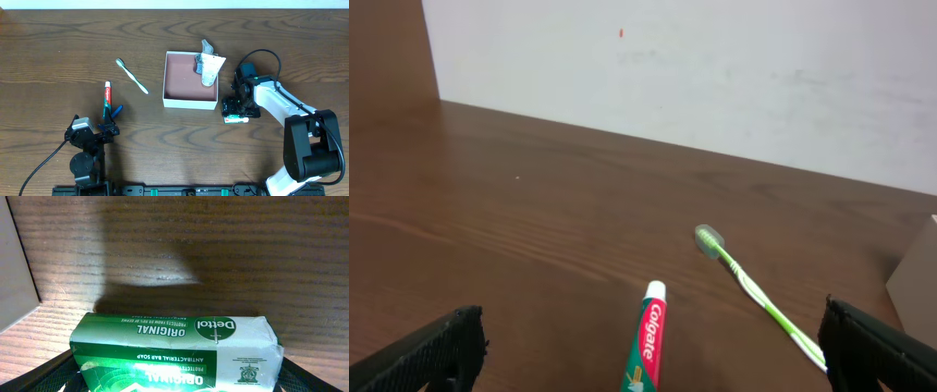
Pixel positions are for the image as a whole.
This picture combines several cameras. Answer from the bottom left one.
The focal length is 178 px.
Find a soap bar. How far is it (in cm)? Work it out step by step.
Location: (174, 348)
Endpoints: (72, 352), (283, 352)
Size in the image = 283 − 72 = 211 px
Actual size ≈ 8.4 cm
Distance from the camera = focal length × actual size / size in the image = 178 × 8.4 / 211 = 7.1 cm
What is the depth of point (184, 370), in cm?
6.9
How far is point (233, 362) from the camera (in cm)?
6.7
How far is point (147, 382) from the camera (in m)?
0.072
